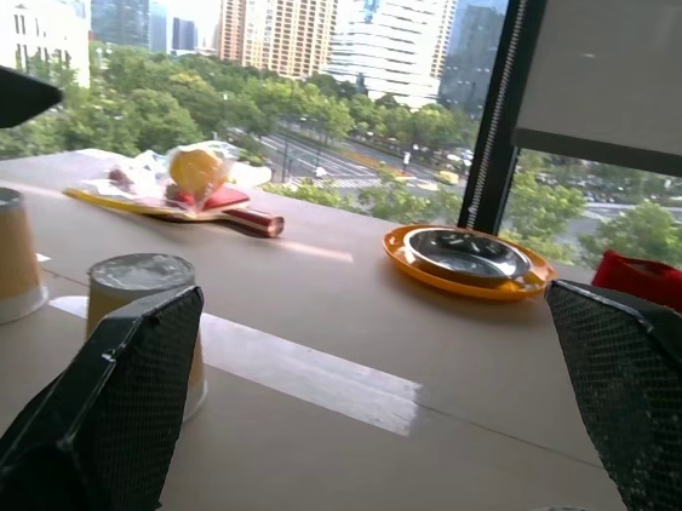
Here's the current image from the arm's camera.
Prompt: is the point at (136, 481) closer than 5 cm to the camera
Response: no

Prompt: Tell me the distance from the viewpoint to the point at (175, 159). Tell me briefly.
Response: 62.7 cm from the camera.

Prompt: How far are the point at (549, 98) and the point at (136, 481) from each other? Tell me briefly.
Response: Estimated: 80.5 cm.

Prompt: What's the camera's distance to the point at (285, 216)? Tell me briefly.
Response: It's about 65.6 cm away.

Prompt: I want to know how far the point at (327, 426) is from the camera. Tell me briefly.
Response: Estimated at 29.3 cm.

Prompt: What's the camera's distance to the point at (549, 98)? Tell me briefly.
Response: It's roughly 74.4 cm from the lens.

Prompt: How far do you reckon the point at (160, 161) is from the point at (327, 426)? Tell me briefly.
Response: It comes to 50.7 cm.

